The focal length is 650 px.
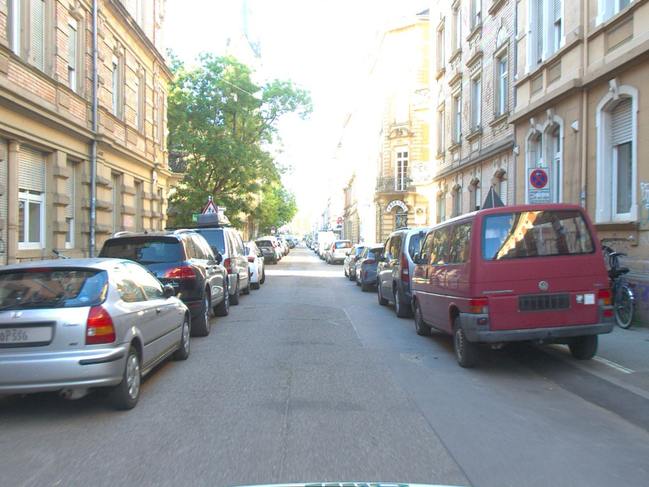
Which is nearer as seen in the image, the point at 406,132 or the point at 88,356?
the point at 88,356

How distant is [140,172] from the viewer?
24020 millimetres

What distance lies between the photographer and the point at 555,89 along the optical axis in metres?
14.8

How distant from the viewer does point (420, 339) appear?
1058cm

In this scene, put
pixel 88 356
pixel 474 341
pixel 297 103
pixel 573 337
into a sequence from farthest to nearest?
pixel 297 103 > pixel 573 337 > pixel 474 341 > pixel 88 356

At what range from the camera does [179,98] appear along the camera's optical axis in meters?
36.8

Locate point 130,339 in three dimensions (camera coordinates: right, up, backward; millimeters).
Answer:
(-1765, -825, -5944)

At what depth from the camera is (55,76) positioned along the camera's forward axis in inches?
632

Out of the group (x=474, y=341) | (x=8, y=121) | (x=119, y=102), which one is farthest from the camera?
(x=119, y=102)

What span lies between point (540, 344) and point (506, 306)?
231cm

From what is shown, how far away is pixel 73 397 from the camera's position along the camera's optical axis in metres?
5.69

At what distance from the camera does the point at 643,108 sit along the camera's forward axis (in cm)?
1146

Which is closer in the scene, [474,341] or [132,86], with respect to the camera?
[474,341]

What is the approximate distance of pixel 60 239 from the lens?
16.4 metres

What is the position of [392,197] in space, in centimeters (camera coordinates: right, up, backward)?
(466, 302, -4514)

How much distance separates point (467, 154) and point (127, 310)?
19.3 m

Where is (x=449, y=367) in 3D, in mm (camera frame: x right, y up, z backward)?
(1572, -1485, -8246)

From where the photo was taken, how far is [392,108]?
4511 cm

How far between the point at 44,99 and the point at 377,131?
38.6m

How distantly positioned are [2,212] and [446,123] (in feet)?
60.2

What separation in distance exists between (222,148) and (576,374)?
33172mm

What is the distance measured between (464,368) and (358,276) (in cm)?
1544

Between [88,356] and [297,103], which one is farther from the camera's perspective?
[297,103]
